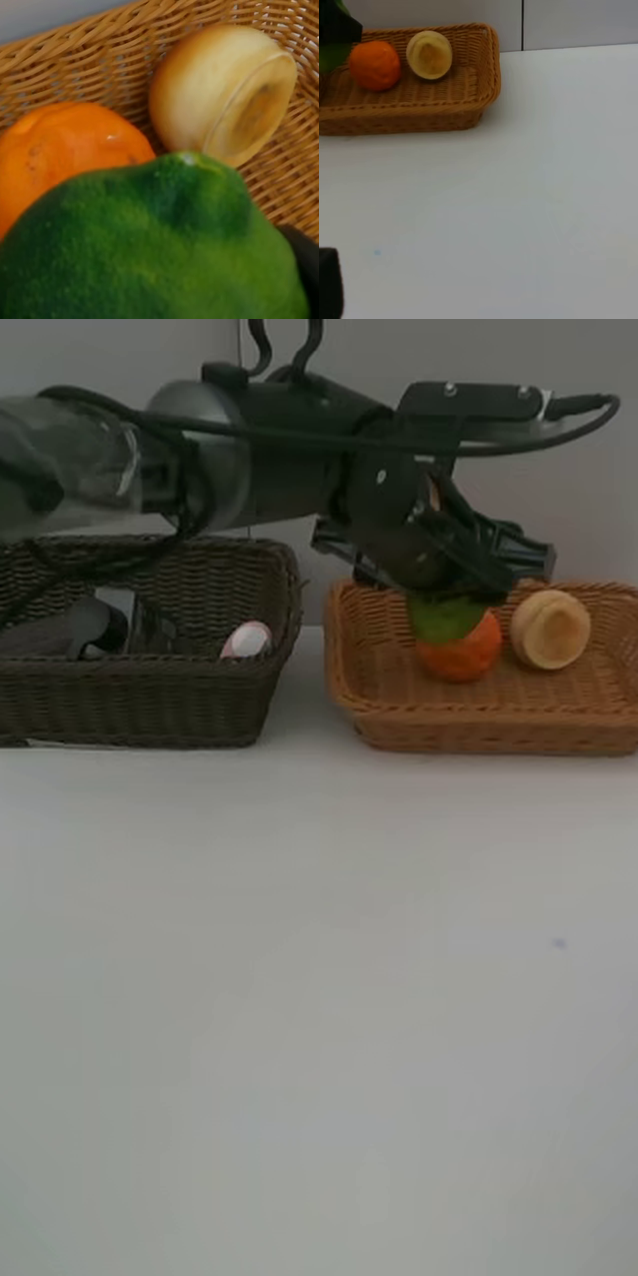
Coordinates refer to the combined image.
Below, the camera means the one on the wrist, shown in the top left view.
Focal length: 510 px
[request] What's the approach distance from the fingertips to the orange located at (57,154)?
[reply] Roughly 6.6 cm ahead of the tips.
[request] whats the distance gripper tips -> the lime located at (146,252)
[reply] Looks like 4.7 cm.
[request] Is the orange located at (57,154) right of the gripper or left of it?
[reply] Left, no doubt.
